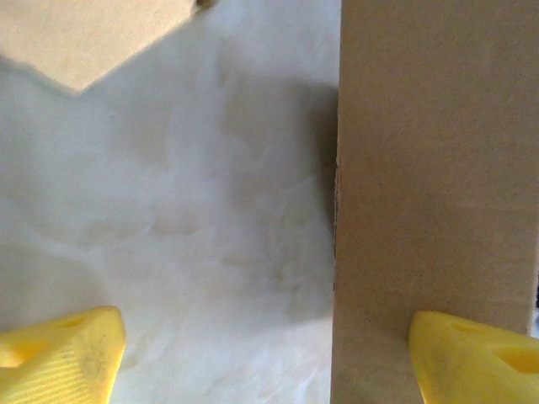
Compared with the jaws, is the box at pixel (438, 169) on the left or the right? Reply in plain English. In this image, the box at pixel (438, 169) sits on the gripper's right.
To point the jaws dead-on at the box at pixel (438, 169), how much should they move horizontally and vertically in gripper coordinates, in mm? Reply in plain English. To line the gripper up with the box at pixel (438, 169) in its own frame, it should move 44 mm right and 43 mm up.
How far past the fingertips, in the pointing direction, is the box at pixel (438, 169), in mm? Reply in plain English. The fingertips would come level with the box at pixel (438, 169) after a forward move of 11 mm.
